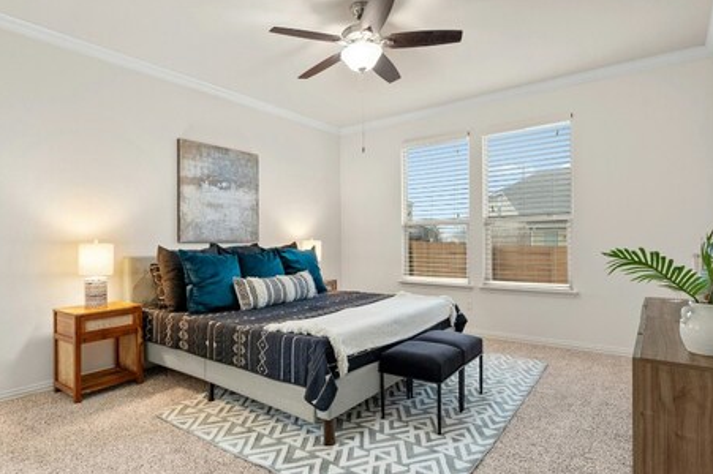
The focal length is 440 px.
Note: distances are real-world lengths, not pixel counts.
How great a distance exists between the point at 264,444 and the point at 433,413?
1126 millimetres

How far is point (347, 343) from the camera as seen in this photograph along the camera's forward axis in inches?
100

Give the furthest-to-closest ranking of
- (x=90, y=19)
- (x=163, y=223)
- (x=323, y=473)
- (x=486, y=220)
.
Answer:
1. (x=486, y=220)
2. (x=163, y=223)
3. (x=90, y=19)
4. (x=323, y=473)

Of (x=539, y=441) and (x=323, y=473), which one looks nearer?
(x=323, y=473)

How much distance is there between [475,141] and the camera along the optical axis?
5.07m

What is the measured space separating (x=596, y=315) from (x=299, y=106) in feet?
12.7

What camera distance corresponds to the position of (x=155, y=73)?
12.9 ft

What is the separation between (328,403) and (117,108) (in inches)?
121

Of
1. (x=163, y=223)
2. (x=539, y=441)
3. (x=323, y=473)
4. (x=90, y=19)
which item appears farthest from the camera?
(x=163, y=223)

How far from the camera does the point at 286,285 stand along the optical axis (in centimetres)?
388

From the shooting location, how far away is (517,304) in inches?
190

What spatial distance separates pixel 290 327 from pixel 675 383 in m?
1.88

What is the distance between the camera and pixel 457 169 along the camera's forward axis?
5.26 m

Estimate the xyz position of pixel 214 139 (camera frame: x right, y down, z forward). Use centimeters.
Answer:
(-150, -102, 449)

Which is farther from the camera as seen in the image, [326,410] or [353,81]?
[353,81]

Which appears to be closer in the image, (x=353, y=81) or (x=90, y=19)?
(x=90, y=19)

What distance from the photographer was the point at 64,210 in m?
3.29

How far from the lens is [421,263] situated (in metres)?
5.57

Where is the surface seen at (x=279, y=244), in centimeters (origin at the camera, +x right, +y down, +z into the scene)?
(-95, 9, 524)

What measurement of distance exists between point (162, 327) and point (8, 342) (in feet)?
3.42

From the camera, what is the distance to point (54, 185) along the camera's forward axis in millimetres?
3238

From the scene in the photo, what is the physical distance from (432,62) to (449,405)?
2.88 meters

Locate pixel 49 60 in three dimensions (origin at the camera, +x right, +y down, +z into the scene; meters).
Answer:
(-2.38, -1.36, 3.23)
